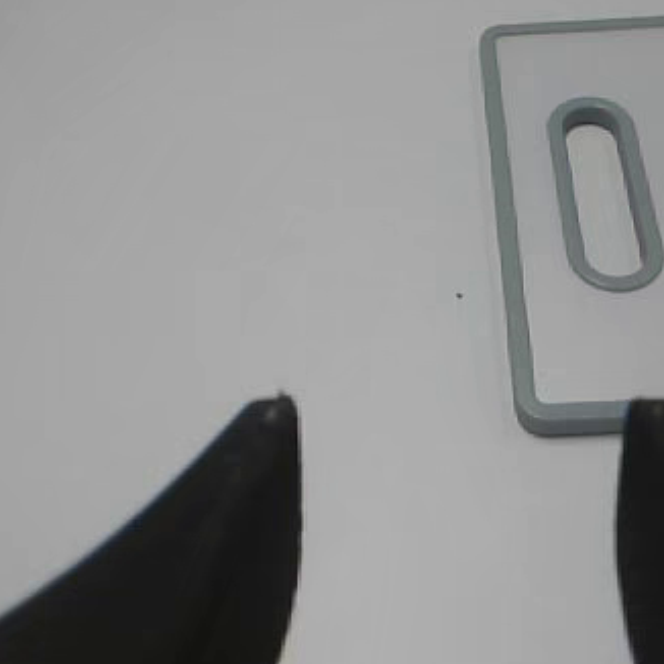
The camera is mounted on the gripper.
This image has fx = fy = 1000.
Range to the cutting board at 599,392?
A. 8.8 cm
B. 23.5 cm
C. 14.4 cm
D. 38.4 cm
D. 38.4 cm
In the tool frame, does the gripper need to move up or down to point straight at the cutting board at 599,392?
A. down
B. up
A. down
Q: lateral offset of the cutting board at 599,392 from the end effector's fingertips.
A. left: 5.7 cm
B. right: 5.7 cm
B. right: 5.7 cm
